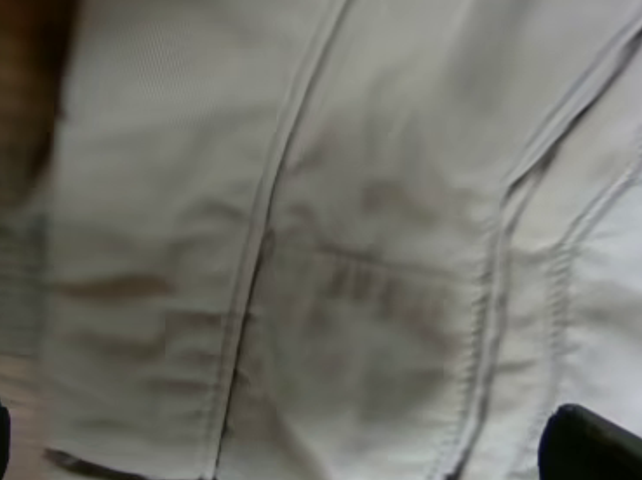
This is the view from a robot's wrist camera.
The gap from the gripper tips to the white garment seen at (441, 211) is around 5.3 centimetres.
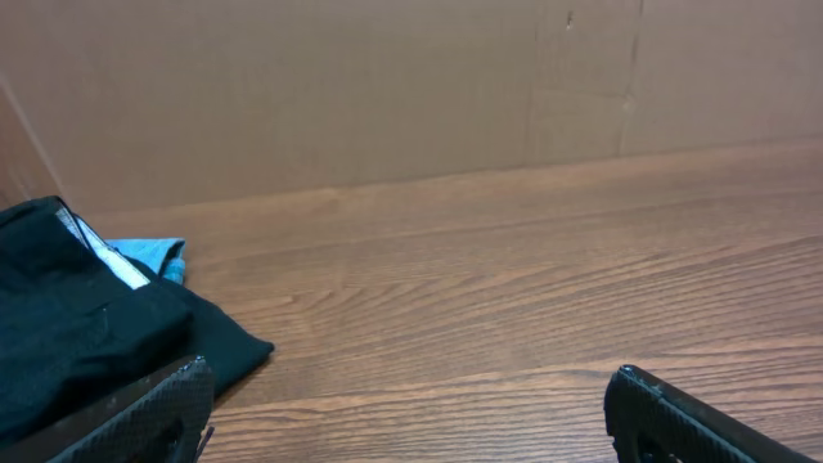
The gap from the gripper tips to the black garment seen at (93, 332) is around 26.8 centimetres.
